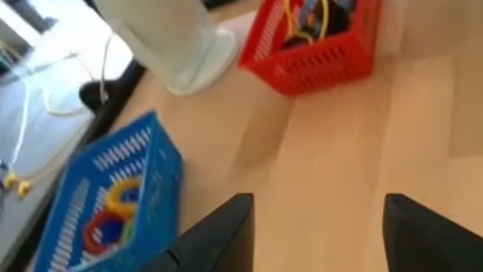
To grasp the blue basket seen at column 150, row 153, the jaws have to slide left.
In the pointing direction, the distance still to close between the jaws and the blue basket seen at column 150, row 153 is 25.5 cm.
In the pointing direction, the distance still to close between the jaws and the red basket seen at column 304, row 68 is 27.8 cm.
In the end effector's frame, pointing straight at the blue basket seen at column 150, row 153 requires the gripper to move down.
